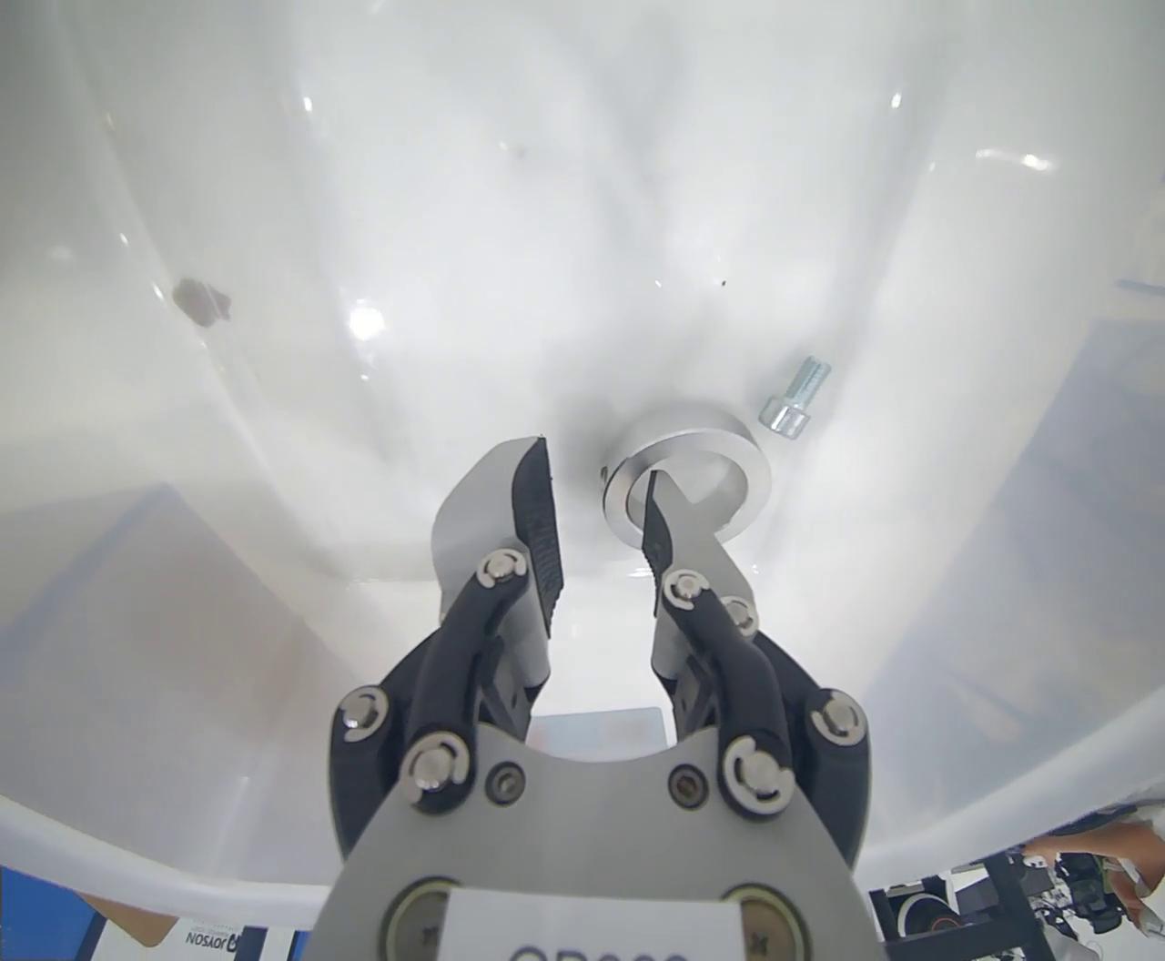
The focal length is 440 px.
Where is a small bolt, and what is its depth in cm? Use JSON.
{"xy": [796, 400], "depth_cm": 12.6}
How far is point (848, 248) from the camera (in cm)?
10.3
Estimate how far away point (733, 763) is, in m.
0.06
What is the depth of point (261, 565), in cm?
13.7
